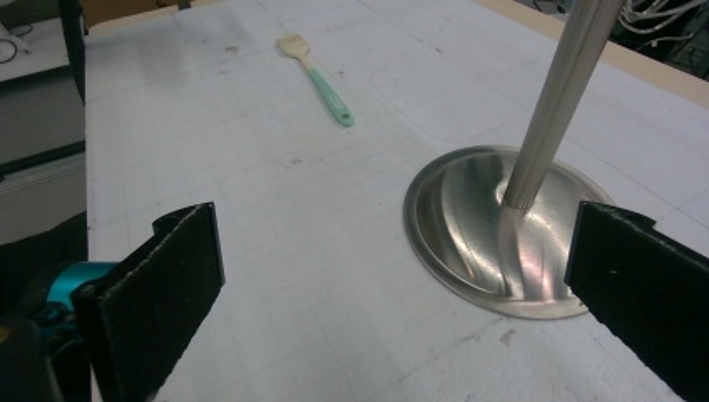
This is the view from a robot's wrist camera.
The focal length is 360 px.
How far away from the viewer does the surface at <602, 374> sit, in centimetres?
around 18.3 centimetres

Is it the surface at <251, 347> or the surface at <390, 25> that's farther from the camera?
the surface at <390, 25>

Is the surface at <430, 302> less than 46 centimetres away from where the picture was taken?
yes

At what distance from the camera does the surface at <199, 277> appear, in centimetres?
around 8.2 centimetres

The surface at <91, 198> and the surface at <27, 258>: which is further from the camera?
the surface at <27, 258>

